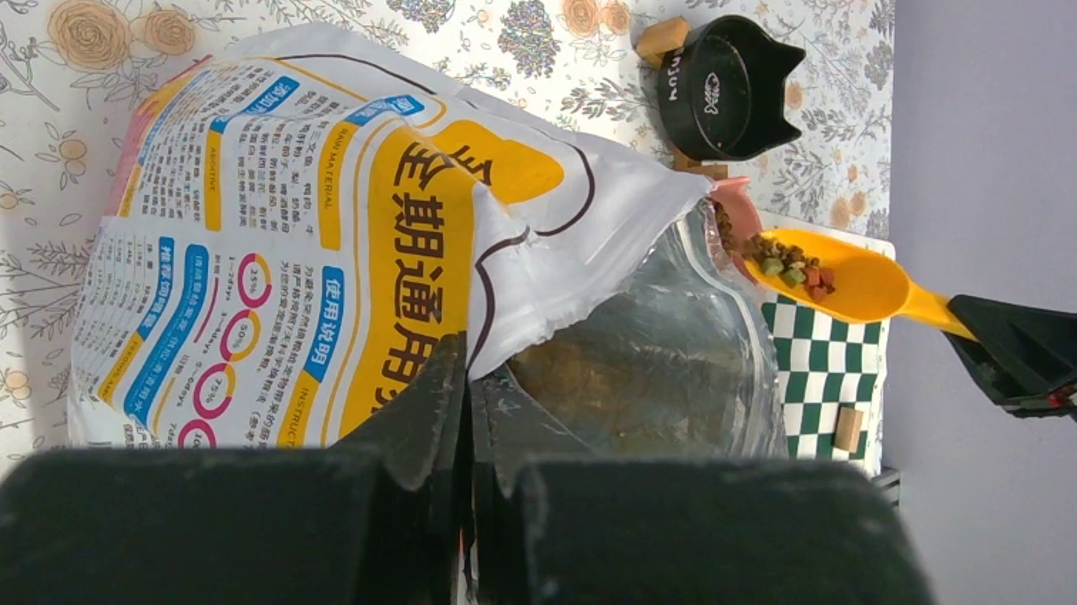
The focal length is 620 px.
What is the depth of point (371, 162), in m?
0.17
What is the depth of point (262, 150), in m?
0.20
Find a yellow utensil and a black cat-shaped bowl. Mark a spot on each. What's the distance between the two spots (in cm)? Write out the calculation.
Yellow utensil: at (878, 295), depth ≈ 47.3 cm
Black cat-shaped bowl: at (722, 77), depth ≈ 56.8 cm
Difference across the image ≈ 21.6 cm
Depth difference = 56.8 − 47.3 = 9.5 cm
Distance = √(difference across the image² + depth difference²) = √(21.6² + 9.5²) = 23.6 cm
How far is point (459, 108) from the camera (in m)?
0.19
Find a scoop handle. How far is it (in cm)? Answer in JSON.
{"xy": [923, 309], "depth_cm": 45.9}
